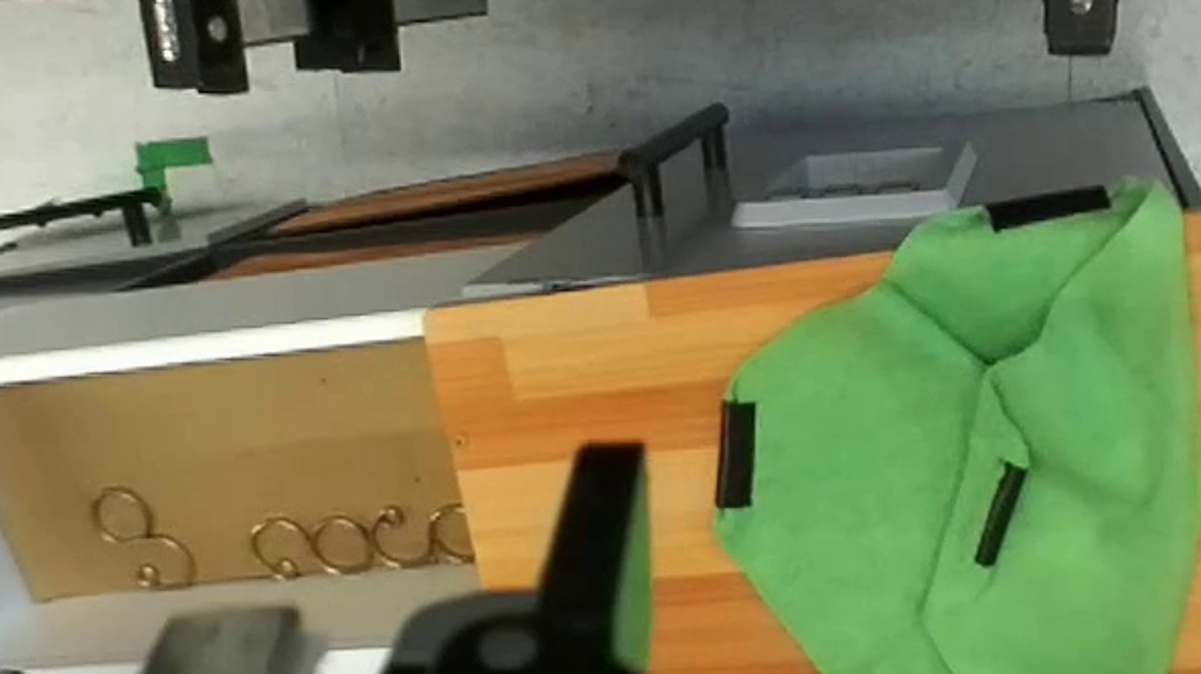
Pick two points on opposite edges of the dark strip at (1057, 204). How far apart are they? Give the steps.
Actual size ≈ 4.9 cm
Endpoints: (988, 219), (1109, 194)
Apparent size = √((1109 − 988)² + (219 − 194)²) = 124 px
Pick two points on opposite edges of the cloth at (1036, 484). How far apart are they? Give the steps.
Actual size ≈ 18.2 cm
Endpoints: (747, 453), (1200, 502)
Apparent size = √((1200 − 747)² + (502 − 453)²) = 456 px
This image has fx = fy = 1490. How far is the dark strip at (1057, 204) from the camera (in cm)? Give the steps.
Distance = focal length × actual size ÷ apparent size = 1490 × 4.9 ÷ 124 = 58.9 cm
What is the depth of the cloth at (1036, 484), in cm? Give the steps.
Distance = focal length × actual size ÷ apparent size = 1490 × 18.2 ÷ 456 = 59.5 cm
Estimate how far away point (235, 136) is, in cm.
134.0
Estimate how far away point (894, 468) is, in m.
0.62
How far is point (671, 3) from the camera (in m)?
1.23
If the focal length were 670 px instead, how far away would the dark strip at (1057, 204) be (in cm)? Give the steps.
Distance = focal length × actual size ÷ apparent size = 670 × 4.9 ÷ 124 = 26.5 cm
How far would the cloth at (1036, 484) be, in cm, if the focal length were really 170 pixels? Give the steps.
Distance = focal length × actual size ÷ apparent size = 170 × 18.2 ÷ 456 = 6.8 cm
